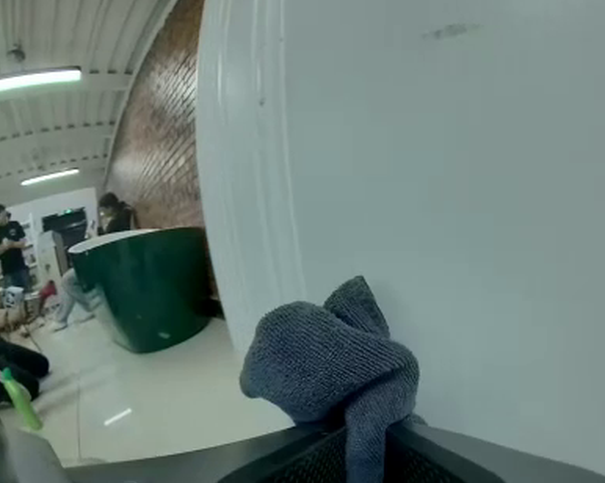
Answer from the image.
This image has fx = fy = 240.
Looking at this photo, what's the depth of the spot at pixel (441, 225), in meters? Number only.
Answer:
0.078
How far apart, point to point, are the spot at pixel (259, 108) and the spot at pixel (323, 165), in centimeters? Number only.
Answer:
6.0
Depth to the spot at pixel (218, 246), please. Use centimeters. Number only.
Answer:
18.9
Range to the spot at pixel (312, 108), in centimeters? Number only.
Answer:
11.5
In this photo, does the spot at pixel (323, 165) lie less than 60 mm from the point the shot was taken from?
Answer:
nope
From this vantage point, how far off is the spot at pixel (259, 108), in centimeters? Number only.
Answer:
13.8
